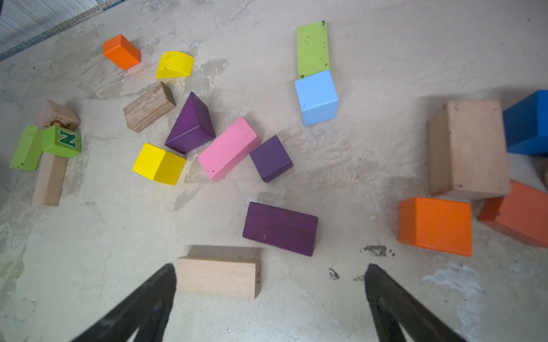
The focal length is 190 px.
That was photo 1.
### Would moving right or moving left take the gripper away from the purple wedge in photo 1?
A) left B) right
B) right

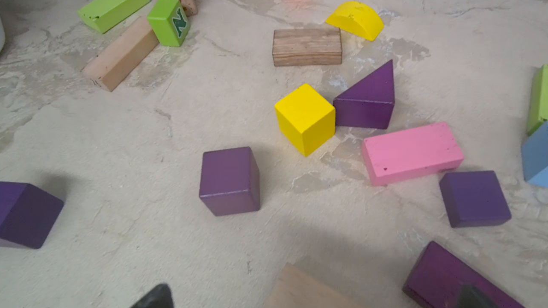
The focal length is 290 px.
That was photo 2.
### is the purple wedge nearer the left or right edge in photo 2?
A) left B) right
B) right

